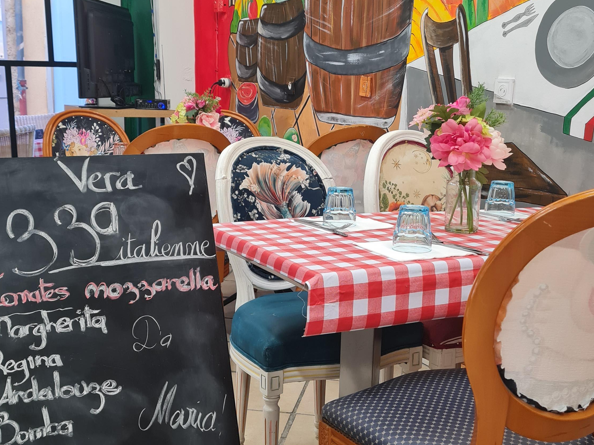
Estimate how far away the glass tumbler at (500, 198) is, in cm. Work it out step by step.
Edge pixels: (498, 180), (498, 218)
True size ≈ 11.0 cm
Size in pixels = 218 - 180 = 38 px
Focal length ≈ 810 px
Distance from the camera = focal length × true size / size in pixels = 810 × 11.0 / 38 = 234.5 cm
